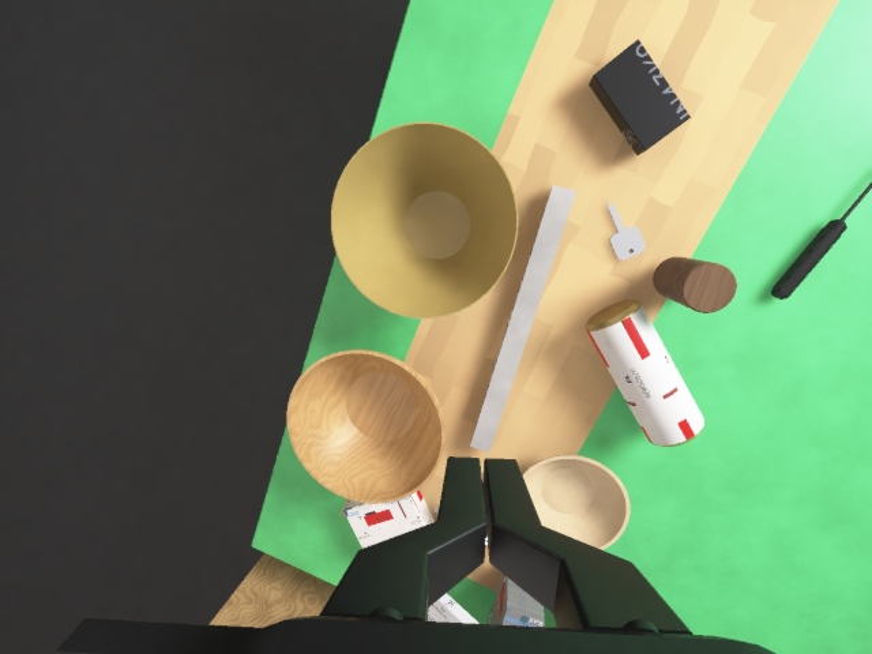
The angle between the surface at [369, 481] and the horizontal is 60°.
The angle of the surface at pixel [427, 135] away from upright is 30°.
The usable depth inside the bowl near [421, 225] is 7.5 centimeters.
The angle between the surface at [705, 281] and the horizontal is 0°.
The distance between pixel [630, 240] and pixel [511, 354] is 15.4 centimeters.
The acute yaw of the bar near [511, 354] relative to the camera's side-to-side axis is 75°.
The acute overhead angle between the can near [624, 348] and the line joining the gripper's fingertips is 57°.
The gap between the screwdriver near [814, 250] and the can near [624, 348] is 10.4 centimeters.
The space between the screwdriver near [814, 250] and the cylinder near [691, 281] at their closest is 6.1 centimeters.
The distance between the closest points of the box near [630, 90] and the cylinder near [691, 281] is 9.8 centimeters.
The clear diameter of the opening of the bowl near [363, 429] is 15.8 centimeters.
